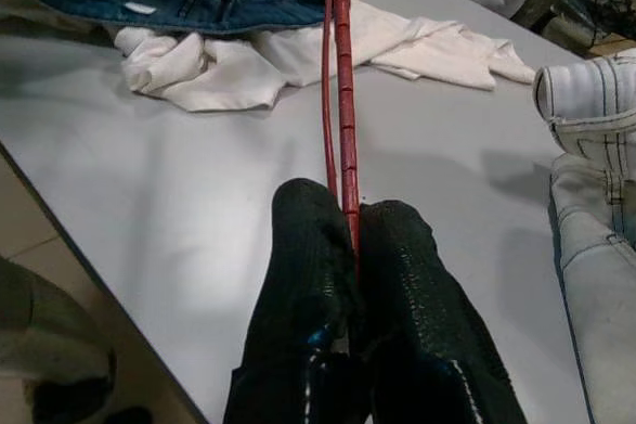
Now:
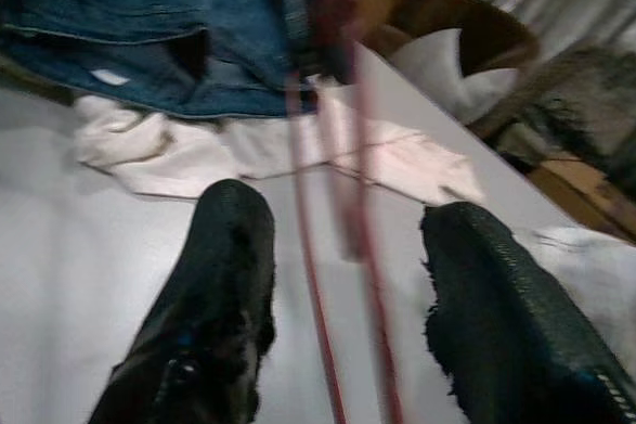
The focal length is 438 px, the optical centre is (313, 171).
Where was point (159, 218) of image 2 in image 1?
[218, 131]
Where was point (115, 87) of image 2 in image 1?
[147, 15]
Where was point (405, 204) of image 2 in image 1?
[455, 91]
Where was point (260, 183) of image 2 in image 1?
[306, 90]
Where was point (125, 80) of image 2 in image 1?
[155, 8]
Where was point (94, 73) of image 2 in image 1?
[125, 5]
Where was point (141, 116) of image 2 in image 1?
[178, 40]
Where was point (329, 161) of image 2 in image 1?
[370, 60]
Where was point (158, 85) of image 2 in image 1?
[188, 8]
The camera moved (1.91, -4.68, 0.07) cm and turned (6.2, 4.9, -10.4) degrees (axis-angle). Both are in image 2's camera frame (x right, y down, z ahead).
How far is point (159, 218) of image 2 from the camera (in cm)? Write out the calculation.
In image 1: (218, 131)
Lens distortion: small
With the camera's turn undone = (218, 131) rotated by (-6.2, -4.9, 10.4) degrees = (184, 158)
Disparity in y = 158 - 218 = -60 px
Pixels from centre = 158 - 171 = -13 px
Depth = (focal length * move down - pixels from centre * move ahead) / disparity = (438 * (-4.68) - (-13) * 0.07) / (-60) = (-2049.84 - (-0.91)) / (-60) = -2048.93 / (-60) = 34.1 cm
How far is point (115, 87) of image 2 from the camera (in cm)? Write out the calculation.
In image 1: (147, 15)
Lens distortion: small
With the camera's turn undone = (147, 15) rotated by (-6.2, -4.9, 10.4) degrees = (137, 32)
Disparity in y = 32 - 87 = -55 px
Pixels from centre = 32 - 171 = -139 px
Depth = (focal length * move down - pixels from centre * move ahead) / disparity = (438 * (-4.68) - (-139) * 0.07) / (-55) = (-2049.84 - (-9.73)) / (-55) = -2040.11 / (-55) = 37.1 cm
